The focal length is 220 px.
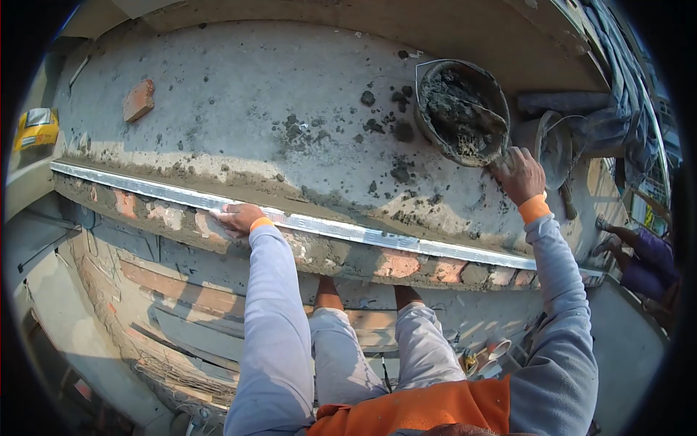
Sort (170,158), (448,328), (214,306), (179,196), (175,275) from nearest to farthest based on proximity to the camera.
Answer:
(179,196) → (170,158) → (175,275) → (214,306) → (448,328)

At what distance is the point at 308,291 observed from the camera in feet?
3.545

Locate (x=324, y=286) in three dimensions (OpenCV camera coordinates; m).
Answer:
(-0.090, 0.256, 0.818)

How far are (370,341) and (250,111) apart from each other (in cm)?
132.6

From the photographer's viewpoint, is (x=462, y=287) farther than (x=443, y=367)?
Yes

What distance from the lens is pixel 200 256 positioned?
961mm

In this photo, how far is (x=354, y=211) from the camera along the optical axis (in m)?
0.613

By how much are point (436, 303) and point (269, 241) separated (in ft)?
3.781

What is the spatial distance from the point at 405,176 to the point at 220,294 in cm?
111.2

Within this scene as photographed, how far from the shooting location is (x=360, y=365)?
511mm

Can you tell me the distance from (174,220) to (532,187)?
85.5 cm

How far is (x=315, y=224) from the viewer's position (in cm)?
51.3

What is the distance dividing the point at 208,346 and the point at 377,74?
167.9 cm

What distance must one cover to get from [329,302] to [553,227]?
0.703 metres

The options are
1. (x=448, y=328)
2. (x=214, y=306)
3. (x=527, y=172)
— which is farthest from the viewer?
(x=448, y=328)

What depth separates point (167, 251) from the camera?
3.044 feet

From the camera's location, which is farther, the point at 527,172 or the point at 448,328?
the point at 448,328

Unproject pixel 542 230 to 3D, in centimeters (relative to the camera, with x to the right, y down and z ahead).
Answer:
(34.3, 2.0, 28.2)

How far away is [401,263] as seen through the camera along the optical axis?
1.964 feet

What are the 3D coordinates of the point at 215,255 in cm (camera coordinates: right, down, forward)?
(-67.0, 18.4, 97.0)

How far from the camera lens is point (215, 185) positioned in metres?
0.543

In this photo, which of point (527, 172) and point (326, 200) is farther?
point (326, 200)

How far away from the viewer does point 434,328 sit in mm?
603
